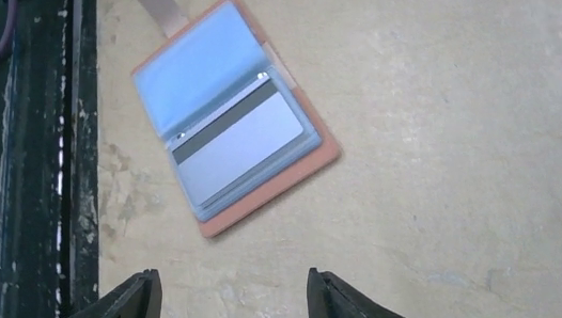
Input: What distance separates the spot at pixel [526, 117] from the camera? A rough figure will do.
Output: Its depth is about 10 in.
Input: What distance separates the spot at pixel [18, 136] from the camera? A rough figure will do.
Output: Its depth is about 16 in.
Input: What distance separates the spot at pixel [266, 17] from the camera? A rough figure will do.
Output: Its depth is about 14 in.
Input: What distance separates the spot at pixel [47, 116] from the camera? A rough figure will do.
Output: Its depth is about 15 in.
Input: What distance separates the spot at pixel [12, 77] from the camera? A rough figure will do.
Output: Its depth is about 16 in.
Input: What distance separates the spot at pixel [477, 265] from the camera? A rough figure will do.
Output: Its depth is about 10 in.
